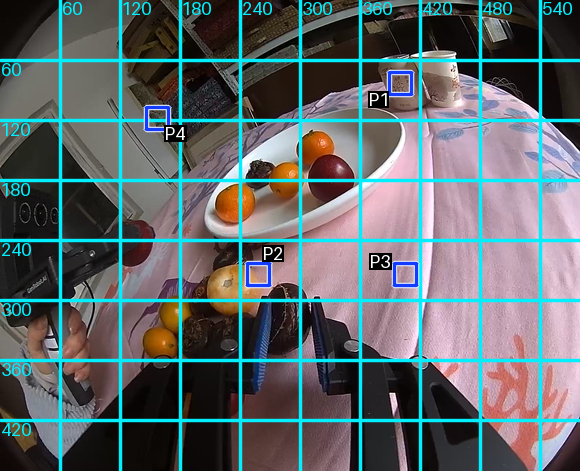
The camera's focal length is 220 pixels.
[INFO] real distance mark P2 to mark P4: 67.3 in.
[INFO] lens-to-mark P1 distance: 9.2 in.
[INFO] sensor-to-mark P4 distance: 48.3 in.
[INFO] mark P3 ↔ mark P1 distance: 11.6 in.
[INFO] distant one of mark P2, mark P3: Mark P2.
